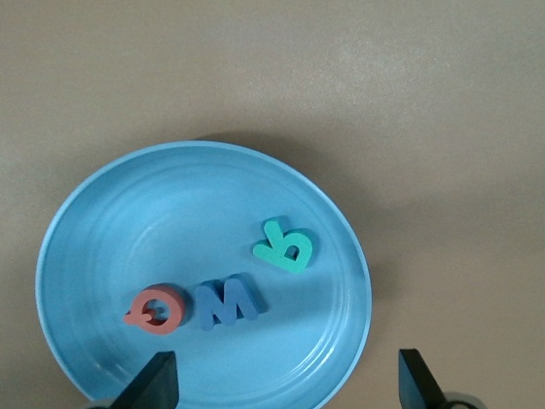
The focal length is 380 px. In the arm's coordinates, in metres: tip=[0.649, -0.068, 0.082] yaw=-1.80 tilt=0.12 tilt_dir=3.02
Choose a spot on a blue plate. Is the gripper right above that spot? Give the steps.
Blue plate: pixel (173, 213)
Where the gripper would land: (293, 279)
Offset right in the picture ≈ -0.073 m
Offset up in the picture ≈ 0.045 m
Picture right, in the arm's axes = (cos(yaw), sin(yaw)) = (cos(-1.80), sin(-1.80)) = (-0.227, -0.974)
Picture up, in the arm's axes = (-sin(yaw), cos(yaw)) = (0.974, -0.227)
Move = offset right × picture right + offset up × picture up = -0.073 × (-0.227, -0.974) + 0.045 × (0.974, -0.227) = (0.060, 0.061) m
Goal = tip + move = (0.649, -0.068) + (0.060, 0.061) = (0.709, -0.007) m
Length of the move = √(0.060² + 0.061²) = 0.086 m
Lined up (within 0.02 m)? 0.086 ≥ 0.02, so no
